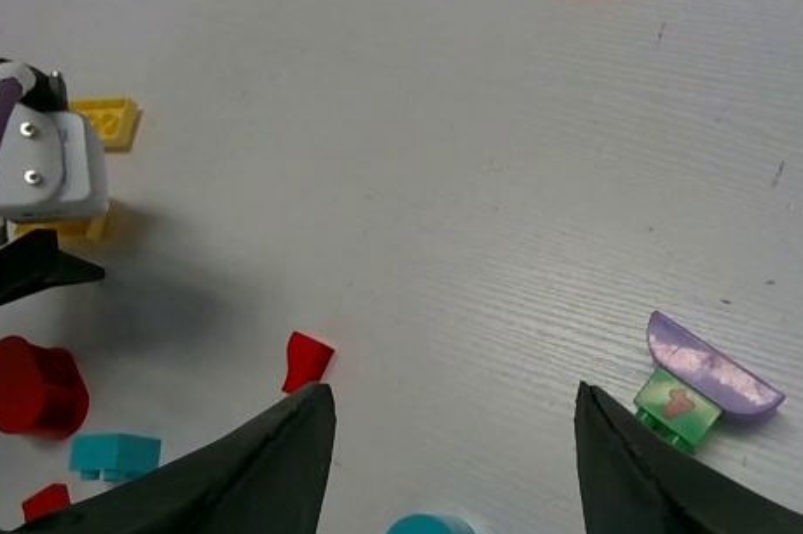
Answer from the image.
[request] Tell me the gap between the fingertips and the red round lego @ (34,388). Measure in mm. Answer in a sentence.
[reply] From the end effector fingertips to the red round lego @ (34,388) it is 344 mm.
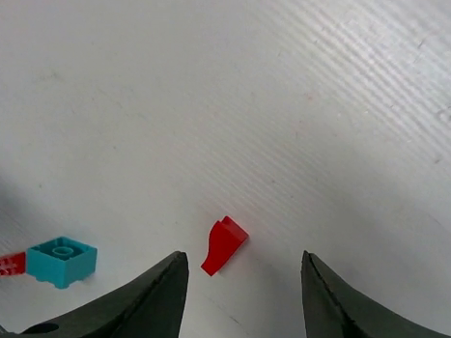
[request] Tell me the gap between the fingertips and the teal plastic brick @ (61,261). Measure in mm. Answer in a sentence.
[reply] From the end effector fingertips to the teal plastic brick @ (61,261) it is 157 mm.
